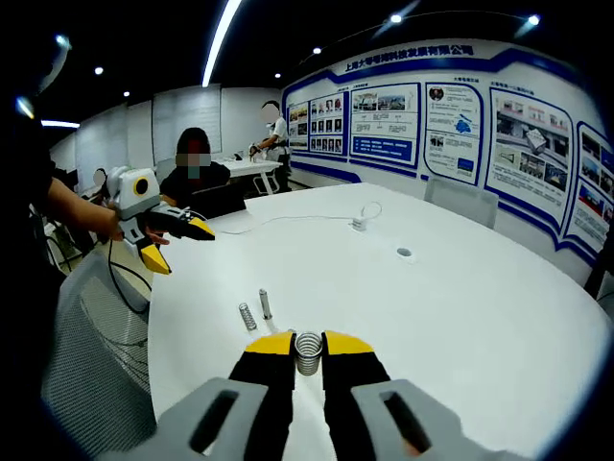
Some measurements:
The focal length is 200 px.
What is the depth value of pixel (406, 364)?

21.9 cm

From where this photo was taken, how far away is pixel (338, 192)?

102.2 cm

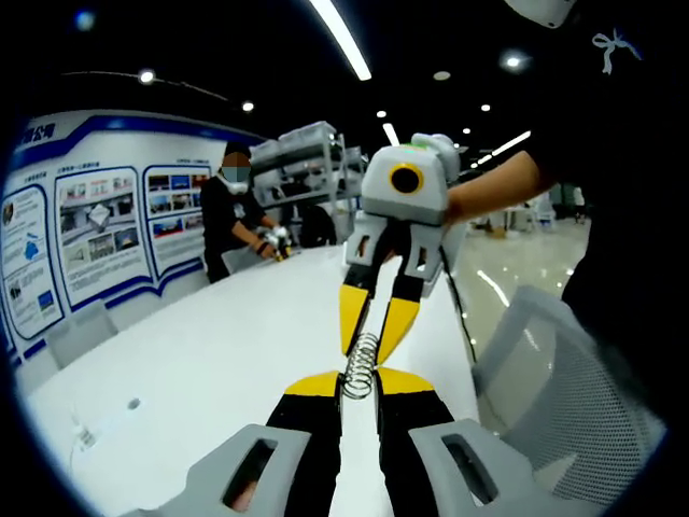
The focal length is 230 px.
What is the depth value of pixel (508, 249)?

338.7 cm

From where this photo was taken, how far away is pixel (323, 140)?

208.2 cm

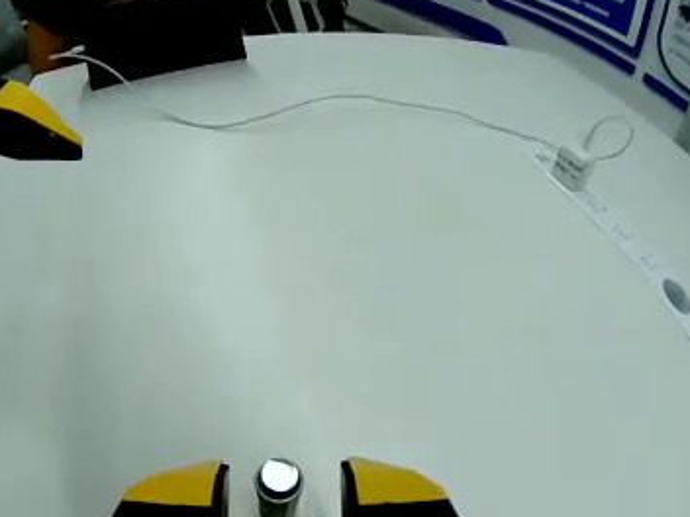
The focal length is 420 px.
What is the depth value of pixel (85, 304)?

21.1 cm

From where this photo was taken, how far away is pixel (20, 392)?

16.2 cm

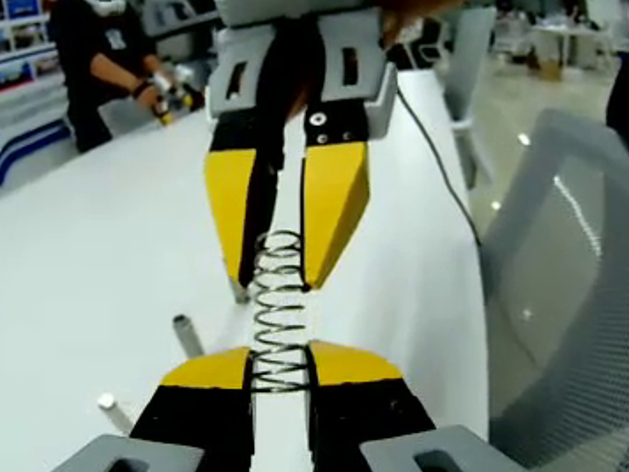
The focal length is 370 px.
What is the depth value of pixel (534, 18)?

398.1 cm

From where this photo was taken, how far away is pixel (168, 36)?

238.8 cm

